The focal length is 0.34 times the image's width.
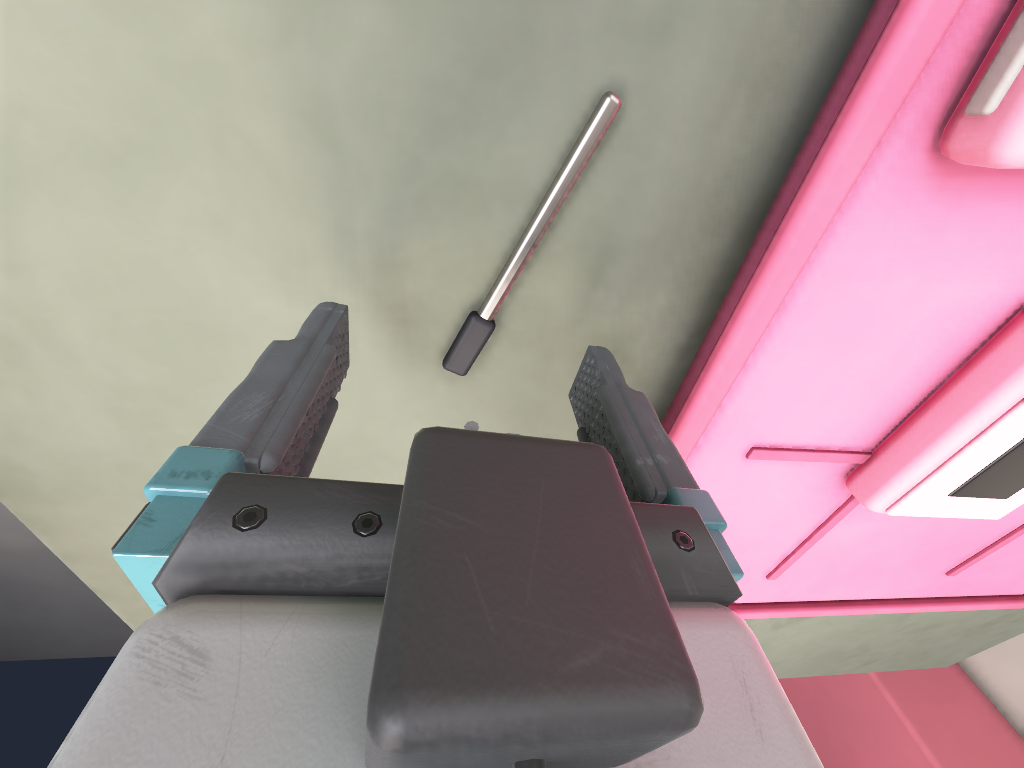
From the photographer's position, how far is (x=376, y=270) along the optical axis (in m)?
0.166

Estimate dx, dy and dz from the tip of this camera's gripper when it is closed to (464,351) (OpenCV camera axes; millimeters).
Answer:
(-6, -4, 28)

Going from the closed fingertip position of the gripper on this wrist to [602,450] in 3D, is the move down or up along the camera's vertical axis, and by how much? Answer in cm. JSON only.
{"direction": "down", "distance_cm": 2.3}

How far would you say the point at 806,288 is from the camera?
0.152m

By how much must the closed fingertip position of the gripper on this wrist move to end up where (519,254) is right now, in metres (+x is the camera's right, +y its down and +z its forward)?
(0.020, -0.043, 0.005)

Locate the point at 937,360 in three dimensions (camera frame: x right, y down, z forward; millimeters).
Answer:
(203, -11, 180)

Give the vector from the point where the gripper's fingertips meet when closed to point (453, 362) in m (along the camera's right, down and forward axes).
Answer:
(-0.012, 0.001, 0.032)

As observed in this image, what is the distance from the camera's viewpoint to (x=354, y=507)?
0.216 feet

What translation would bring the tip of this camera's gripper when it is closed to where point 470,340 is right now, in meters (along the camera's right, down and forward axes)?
(-0.003, -0.009, 0.025)

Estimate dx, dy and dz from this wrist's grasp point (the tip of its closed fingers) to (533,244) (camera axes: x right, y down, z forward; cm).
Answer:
(2.6, -4.7, 0.3)

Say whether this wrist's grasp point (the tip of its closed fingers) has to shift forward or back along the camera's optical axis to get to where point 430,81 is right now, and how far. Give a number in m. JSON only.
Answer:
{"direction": "back", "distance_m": 0.027}

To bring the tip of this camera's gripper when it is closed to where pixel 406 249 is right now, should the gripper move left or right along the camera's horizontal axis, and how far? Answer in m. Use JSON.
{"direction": "left", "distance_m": 0.028}

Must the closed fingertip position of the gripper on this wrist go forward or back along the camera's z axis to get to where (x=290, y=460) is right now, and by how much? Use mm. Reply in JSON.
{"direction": "back", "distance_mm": 57}

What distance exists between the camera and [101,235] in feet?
0.486

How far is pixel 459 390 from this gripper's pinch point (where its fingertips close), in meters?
0.056

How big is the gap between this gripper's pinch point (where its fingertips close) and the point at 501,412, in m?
0.072

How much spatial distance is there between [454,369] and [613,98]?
0.417ft
